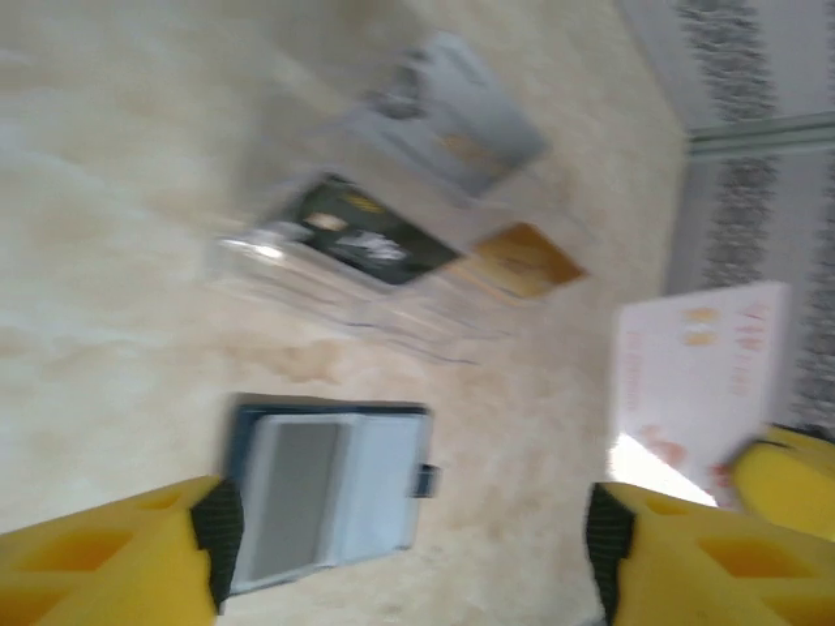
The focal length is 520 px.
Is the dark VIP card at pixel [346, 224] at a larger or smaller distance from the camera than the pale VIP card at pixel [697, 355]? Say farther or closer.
Farther.
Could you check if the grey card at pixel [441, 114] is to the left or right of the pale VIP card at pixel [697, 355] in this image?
Left.
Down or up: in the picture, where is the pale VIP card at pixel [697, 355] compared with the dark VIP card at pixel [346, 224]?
Down.
